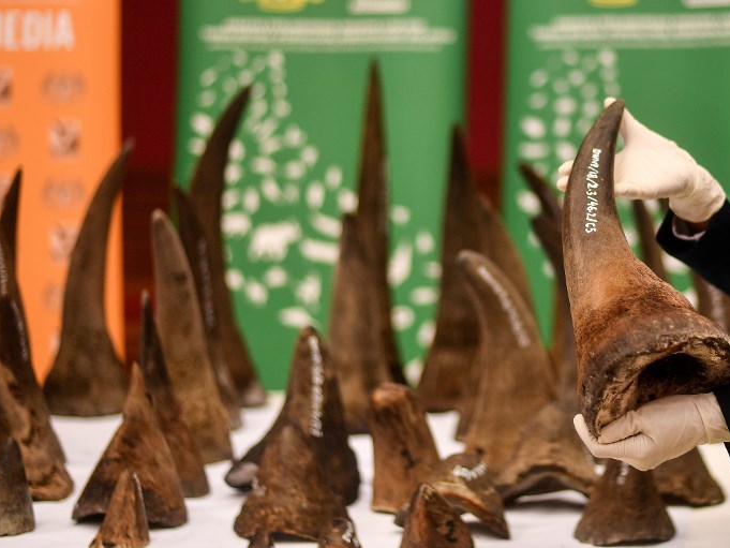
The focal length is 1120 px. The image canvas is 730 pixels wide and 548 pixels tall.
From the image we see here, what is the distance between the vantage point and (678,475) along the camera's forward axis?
2.14m

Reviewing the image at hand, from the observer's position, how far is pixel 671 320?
140 cm

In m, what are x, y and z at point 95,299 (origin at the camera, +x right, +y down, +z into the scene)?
(-0.69, 0.07, 2.87)

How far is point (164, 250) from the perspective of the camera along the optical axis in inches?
95.6

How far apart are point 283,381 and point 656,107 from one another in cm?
145

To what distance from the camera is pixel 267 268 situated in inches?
145

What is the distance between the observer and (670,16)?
134 inches

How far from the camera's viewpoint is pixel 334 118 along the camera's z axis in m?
3.69

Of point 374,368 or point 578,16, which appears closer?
point 374,368

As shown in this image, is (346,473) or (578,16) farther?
(578,16)

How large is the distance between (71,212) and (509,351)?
5.66 ft

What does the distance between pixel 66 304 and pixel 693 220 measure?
61.8 inches

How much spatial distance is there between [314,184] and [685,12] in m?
1.28

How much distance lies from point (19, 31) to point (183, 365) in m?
1.50

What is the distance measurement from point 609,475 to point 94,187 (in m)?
2.14

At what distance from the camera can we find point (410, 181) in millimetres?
3656

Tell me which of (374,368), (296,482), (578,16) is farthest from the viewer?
(578,16)

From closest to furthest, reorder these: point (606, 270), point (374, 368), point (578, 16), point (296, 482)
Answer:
point (606, 270) < point (296, 482) < point (374, 368) < point (578, 16)

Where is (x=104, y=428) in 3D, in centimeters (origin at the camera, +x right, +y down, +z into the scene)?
(-63, 37, 272)

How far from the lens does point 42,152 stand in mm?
3475

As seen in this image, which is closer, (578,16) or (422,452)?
(422,452)

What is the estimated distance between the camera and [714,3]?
335cm

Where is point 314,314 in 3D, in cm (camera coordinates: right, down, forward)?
(-17, 13, 369)
